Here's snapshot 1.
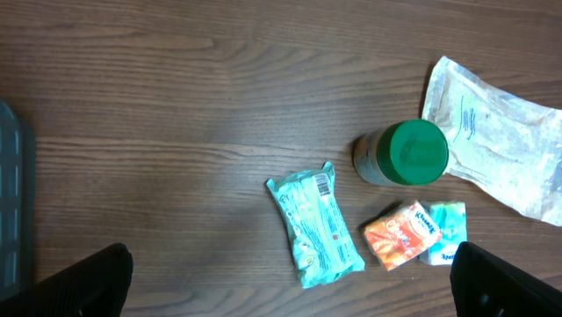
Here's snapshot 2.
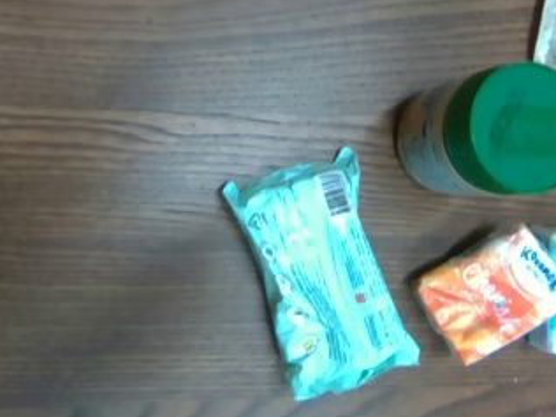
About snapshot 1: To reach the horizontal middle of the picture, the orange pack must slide left.
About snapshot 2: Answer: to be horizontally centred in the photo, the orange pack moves left.
